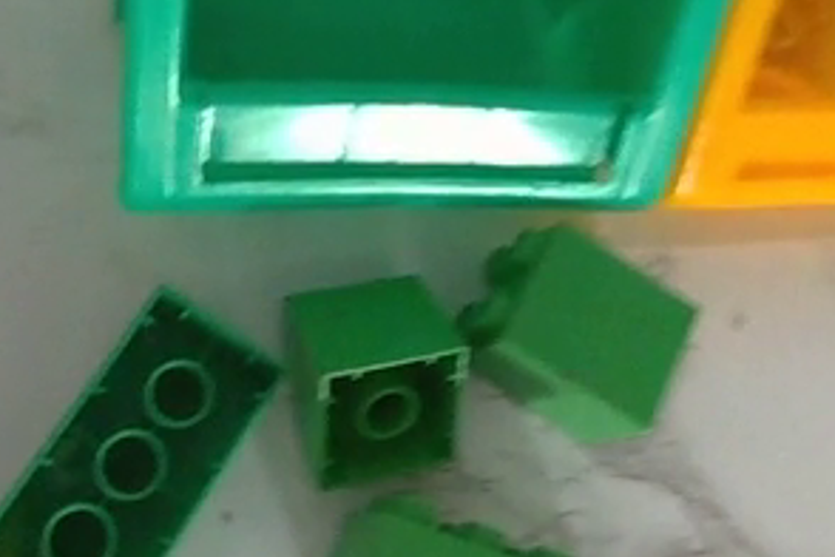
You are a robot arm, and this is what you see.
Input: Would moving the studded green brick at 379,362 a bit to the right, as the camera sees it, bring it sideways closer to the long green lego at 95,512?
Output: No.
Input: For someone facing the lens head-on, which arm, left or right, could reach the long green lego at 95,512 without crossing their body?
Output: Right.
